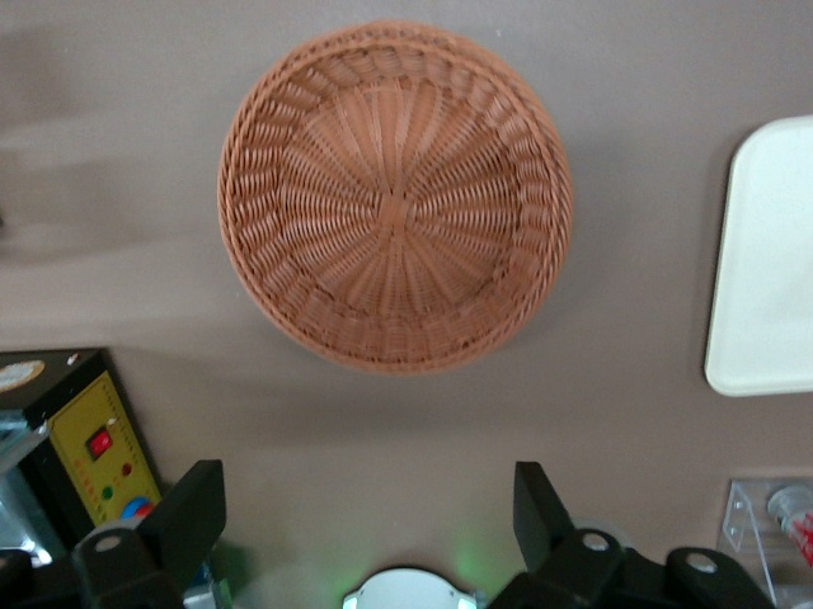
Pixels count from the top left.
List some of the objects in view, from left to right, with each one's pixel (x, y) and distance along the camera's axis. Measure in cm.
1. black and yellow machine: [74, 461], 49.3 cm
2. round wicker basket: [394, 197], 43.9 cm
3. clear plastic box: [750, 534], 58.9 cm
4. white plastic tray: [761, 334], 48.0 cm

